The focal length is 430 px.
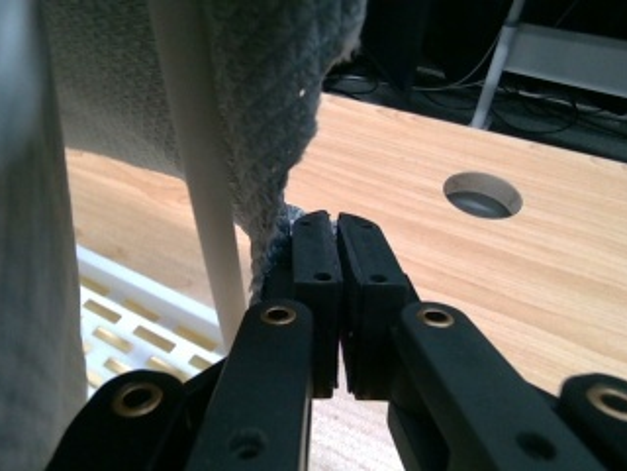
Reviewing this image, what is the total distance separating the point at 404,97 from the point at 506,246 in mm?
1313

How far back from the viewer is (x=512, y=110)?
5.465 feet

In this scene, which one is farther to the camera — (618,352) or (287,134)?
(618,352)

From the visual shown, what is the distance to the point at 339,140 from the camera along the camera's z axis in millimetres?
330

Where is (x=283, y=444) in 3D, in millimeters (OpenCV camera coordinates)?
(-3, 23, 47)

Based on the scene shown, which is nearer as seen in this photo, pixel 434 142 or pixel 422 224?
pixel 422 224

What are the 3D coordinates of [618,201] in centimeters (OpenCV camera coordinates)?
(19.8, -2.2, 28.3)

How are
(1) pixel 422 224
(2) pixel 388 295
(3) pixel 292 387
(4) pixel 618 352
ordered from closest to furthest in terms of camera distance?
(3) pixel 292 387 < (2) pixel 388 295 < (4) pixel 618 352 < (1) pixel 422 224

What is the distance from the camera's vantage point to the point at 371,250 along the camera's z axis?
0.090m

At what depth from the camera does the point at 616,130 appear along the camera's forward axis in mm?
1569

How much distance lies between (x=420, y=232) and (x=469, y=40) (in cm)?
165.2

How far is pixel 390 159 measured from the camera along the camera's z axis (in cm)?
31.2

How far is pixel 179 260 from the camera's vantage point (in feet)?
0.779

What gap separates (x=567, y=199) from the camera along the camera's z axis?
0.284 m

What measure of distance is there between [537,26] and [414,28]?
0.351m

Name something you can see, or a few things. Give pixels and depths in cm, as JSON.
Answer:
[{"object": "towel", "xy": [263, 118], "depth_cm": 8.0}]

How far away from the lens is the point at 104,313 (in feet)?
0.638
